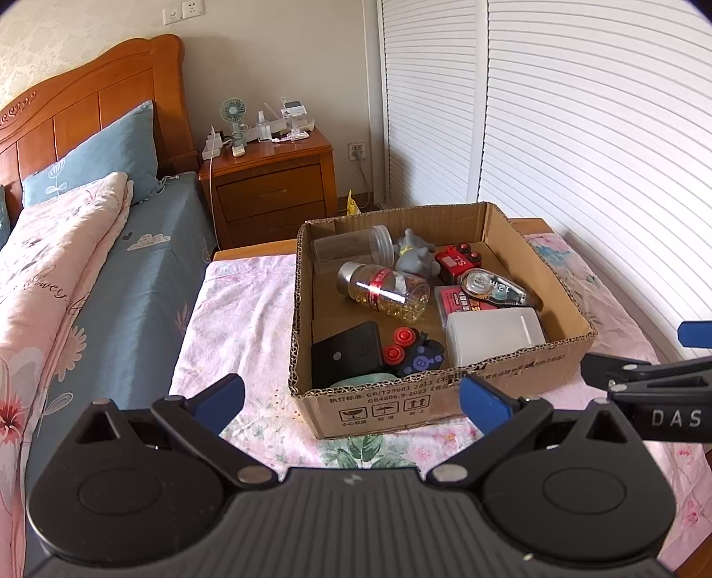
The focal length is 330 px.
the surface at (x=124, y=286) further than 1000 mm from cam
Nope
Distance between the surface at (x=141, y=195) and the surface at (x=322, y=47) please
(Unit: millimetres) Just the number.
949
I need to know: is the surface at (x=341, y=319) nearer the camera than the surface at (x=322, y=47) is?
Yep
